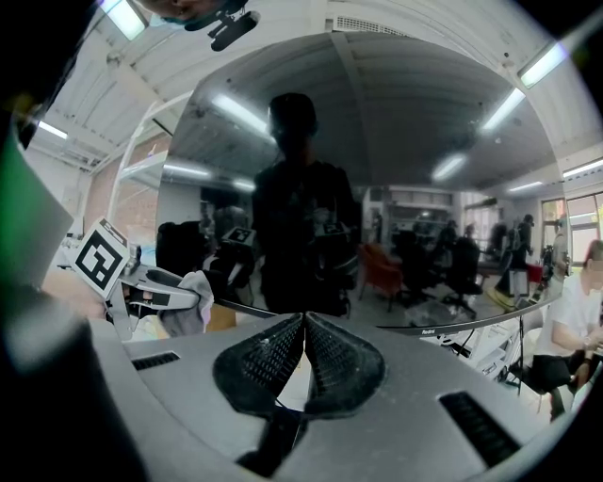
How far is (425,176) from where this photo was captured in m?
0.140

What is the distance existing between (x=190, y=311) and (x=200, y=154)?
0.301 meters

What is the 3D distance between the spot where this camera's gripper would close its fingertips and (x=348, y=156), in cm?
18.6

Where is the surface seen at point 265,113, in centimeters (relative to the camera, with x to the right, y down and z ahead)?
(-6.7, -22.1, 18.6)

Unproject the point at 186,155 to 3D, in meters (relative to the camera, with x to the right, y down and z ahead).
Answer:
(-0.279, -0.206, 0.244)

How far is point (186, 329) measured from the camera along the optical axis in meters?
0.171

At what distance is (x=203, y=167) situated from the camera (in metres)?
0.227

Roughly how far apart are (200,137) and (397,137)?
38.1cm

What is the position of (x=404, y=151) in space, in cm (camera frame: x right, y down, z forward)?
(13.1, -12.1, 14.4)

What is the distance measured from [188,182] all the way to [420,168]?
0.410 metres

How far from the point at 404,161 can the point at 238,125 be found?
10.94 inches

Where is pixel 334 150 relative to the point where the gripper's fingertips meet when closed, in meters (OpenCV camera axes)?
(0.046, -0.177, 0.060)

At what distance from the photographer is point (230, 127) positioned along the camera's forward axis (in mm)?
207

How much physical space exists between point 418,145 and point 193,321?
1.394 feet

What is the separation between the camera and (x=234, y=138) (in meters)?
0.205

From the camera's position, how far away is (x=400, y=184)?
15.0cm

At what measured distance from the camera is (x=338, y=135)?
0.535 ft

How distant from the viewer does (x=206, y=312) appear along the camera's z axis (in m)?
0.196

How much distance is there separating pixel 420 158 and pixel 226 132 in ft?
1.069

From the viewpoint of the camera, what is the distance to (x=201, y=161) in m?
0.229
